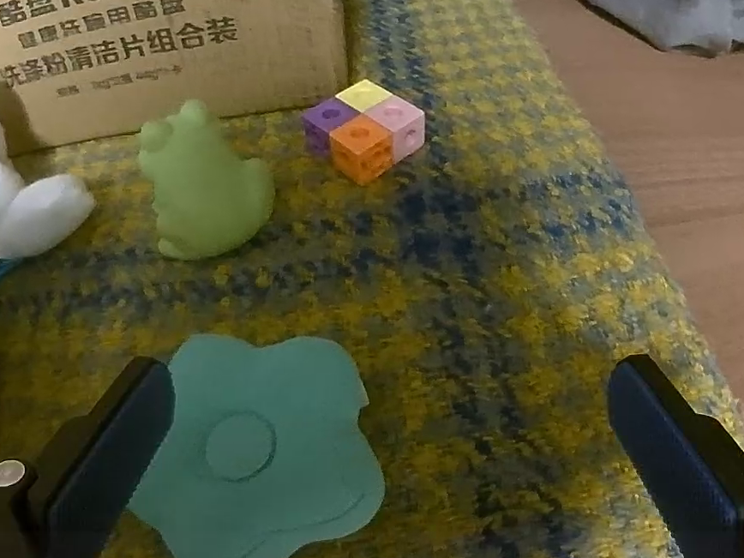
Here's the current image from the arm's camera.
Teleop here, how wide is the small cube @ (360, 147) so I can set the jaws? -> About 0.027 meters.
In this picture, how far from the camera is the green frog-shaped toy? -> About 0.195 meters.
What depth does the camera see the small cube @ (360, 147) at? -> About 0.216 meters.
